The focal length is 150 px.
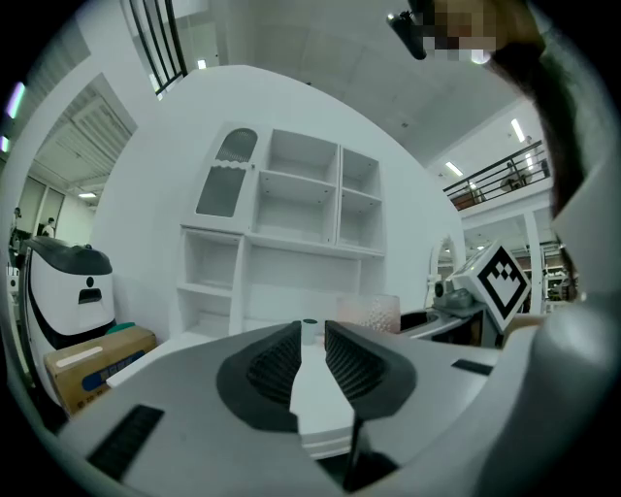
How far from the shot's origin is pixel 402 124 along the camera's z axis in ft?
10.837

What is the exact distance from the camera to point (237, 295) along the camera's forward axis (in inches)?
21.46

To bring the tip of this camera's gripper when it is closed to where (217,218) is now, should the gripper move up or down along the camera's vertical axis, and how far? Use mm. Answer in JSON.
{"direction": "up", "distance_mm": 178}

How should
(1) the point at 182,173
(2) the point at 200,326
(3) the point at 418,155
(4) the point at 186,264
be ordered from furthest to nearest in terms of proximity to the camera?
(3) the point at 418,155
(1) the point at 182,173
(2) the point at 200,326
(4) the point at 186,264

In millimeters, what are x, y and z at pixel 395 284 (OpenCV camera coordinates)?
(623, 267, 988)

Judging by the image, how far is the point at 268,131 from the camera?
0.652m

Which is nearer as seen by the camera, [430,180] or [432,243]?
[432,243]

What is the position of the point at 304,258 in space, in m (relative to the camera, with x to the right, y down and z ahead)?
(-0.044, 0.057, 0.859)

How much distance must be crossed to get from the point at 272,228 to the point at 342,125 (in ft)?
3.857

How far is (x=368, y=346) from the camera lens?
0.065 meters

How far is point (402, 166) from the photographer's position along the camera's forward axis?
3.993ft

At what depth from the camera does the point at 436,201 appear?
1.295 m

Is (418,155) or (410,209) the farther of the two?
(418,155)

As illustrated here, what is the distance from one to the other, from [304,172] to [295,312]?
0.898 meters

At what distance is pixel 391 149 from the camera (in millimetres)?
1226

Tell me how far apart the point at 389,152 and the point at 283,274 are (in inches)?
58.92

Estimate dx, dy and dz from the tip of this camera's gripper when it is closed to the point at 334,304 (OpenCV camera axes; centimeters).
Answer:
(13.2, 28.8, 75.5)

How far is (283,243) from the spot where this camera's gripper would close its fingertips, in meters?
0.572

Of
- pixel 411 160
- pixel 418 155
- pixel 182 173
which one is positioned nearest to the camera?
pixel 182 173

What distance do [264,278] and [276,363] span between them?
0.761 metres

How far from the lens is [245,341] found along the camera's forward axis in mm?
77

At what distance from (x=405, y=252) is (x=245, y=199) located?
115.5 cm

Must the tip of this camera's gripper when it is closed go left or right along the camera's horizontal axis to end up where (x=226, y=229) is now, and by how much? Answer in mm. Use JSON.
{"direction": "left", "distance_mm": 351}

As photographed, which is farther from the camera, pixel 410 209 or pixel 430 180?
pixel 430 180

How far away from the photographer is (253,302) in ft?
2.493

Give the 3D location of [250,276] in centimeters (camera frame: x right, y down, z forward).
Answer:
(-33.9, 15.1, 77.5)

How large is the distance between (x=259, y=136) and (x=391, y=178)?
3.628ft
